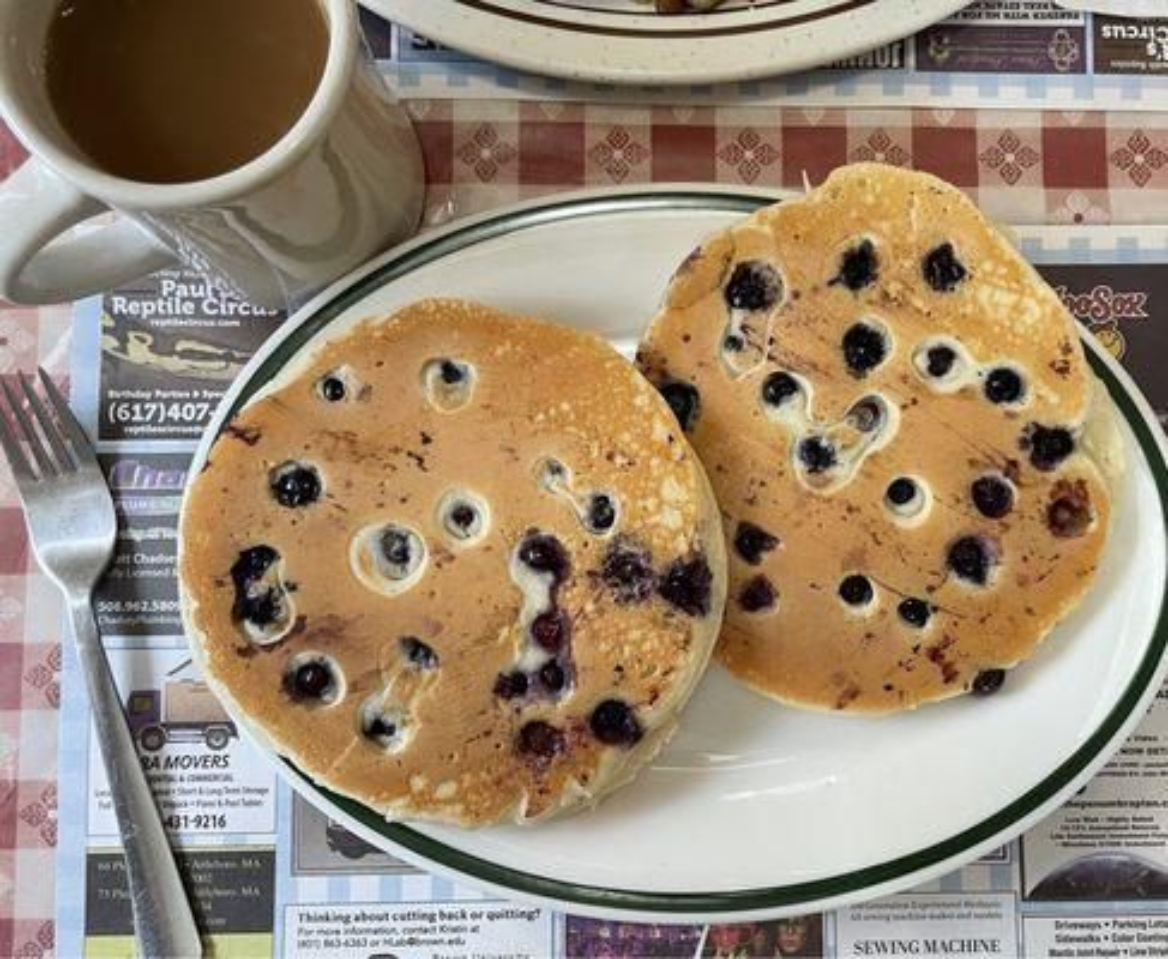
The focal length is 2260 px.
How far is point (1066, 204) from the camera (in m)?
0.706
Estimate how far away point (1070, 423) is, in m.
0.635
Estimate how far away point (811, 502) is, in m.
0.638
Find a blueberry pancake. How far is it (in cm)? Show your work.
Position in the image: (454, 564)
Edges: (185, 511), (718, 622)
Span in the image = sqrt((718 - 185)**2 + (622 - 511)**2) = 544 px
Physical span ~ 15.0 cm
Distance from the camera = focal length * physical span / span in the image = 2260 * 15.0 / 544 = 62.3 cm
